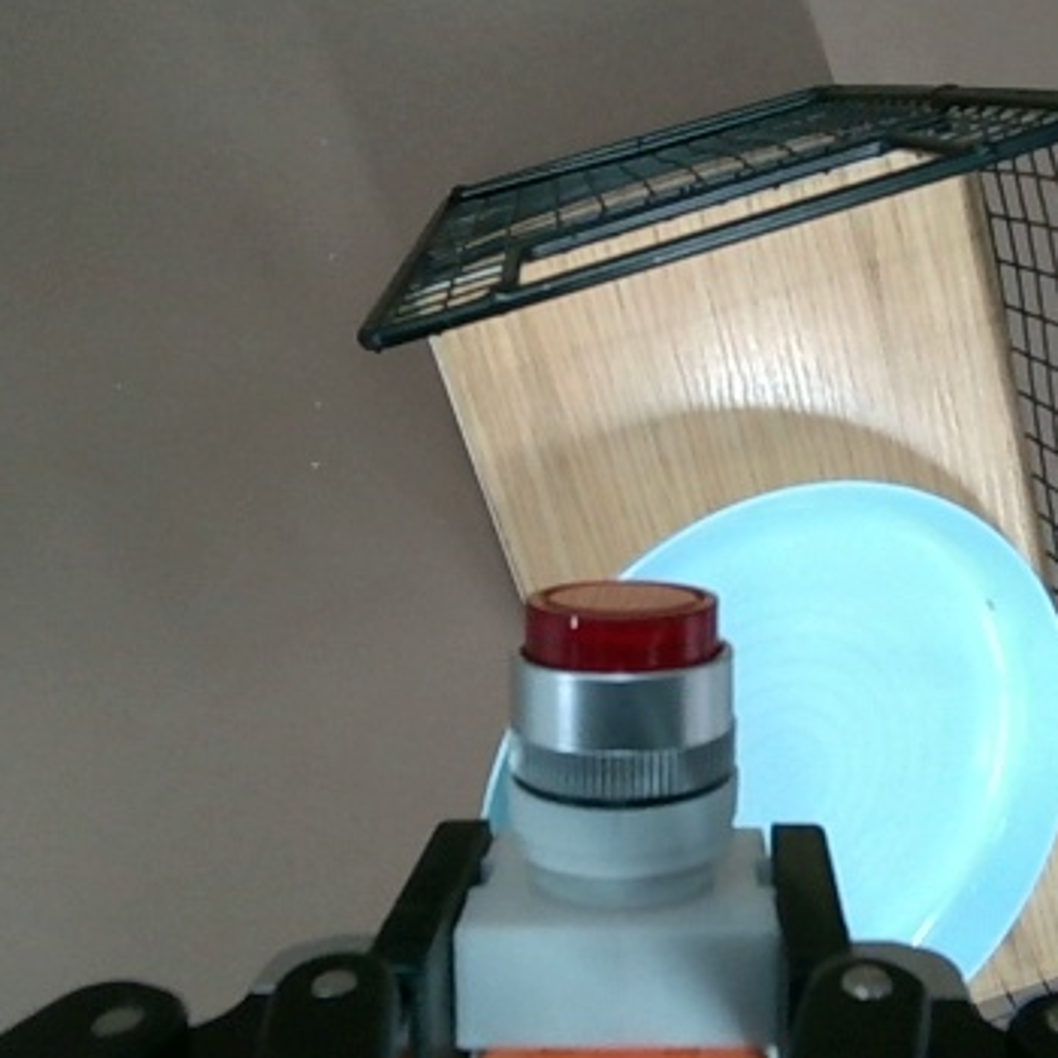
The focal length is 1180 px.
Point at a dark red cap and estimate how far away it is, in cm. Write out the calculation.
Pixel: (593, 624)
Edge pixels: (527, 625), (717, 625)
Size in pixels = 717 − 527 = 190 px
Real size ≈ 2.4 cm
Depth = focal length × real size / size in pixels = 1180 × 2.4 / 190 = 14.9 cm
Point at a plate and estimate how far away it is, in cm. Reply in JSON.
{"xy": [905, 672], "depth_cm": 35.6}
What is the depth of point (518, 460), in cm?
32.1
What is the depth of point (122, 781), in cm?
51.1
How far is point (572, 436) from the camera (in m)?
0.32
